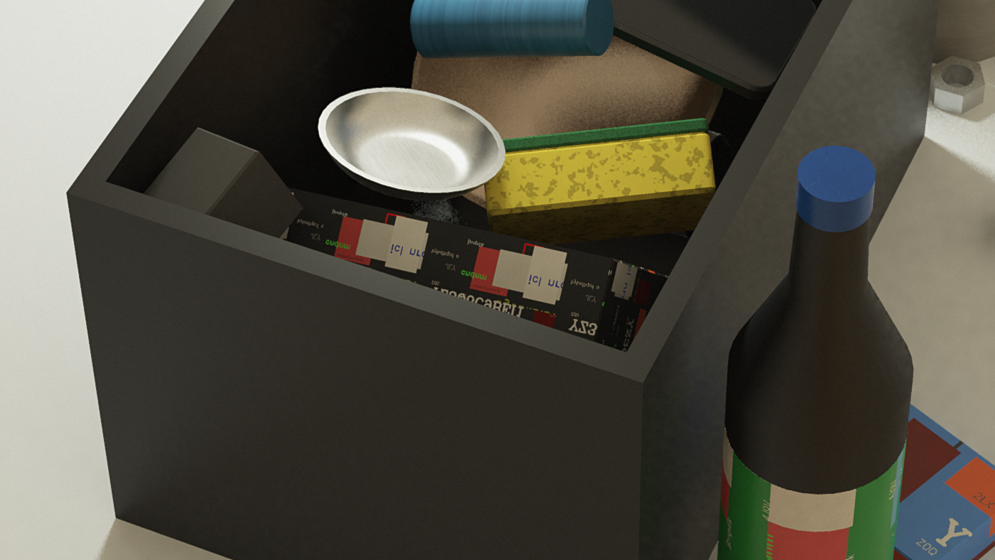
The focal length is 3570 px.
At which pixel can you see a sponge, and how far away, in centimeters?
(603, 183), 158.4 centimeters

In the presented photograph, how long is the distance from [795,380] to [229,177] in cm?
25.8

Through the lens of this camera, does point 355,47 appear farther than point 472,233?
Yes

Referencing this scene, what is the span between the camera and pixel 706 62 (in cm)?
163.0

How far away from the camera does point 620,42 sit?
1.739 meters

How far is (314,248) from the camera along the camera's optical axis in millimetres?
1546

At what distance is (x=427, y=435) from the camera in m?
1.501

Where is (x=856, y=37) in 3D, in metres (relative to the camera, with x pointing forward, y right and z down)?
(1.588, 0.160, -0.108)

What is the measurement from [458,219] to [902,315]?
224 millimetres

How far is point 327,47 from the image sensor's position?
5.541 ft

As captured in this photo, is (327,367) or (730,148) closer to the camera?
(327,367)

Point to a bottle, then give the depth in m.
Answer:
[818, 390], 1.428 m

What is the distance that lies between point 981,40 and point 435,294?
1.604ft

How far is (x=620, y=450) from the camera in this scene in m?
1.451

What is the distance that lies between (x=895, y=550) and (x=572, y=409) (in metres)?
0.225

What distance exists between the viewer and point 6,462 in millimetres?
1674

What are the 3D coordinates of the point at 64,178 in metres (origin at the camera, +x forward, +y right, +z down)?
(1.796, -0.218, -0.051)

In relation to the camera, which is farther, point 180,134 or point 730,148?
point 730,148

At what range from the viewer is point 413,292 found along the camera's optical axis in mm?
1447
